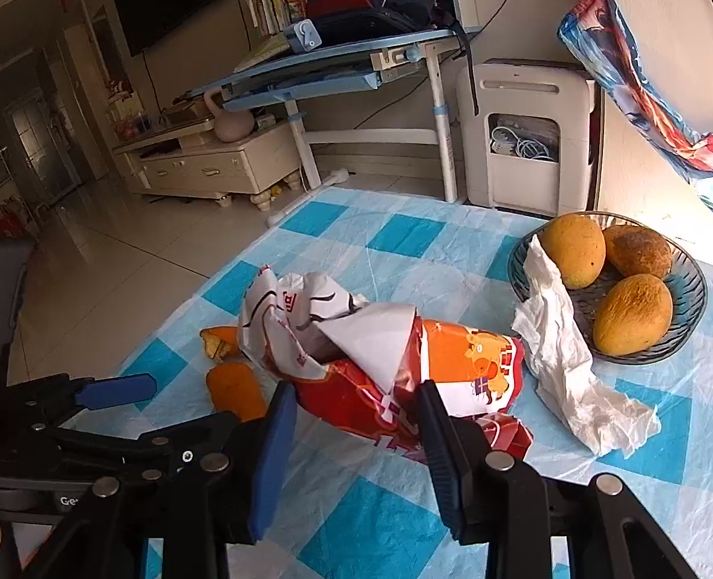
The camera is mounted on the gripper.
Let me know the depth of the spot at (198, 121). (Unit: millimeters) It's 1381 millimeters away.
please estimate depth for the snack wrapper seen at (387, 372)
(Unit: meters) Approximately 0.116 meters.
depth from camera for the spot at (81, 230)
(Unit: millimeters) That's 2251 millimeters.
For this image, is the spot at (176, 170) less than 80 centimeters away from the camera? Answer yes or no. no
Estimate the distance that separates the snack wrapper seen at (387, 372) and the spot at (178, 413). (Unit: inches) About 7.2 inches, straight-line.
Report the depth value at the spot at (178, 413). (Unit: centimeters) Around 22.7 centimeters.
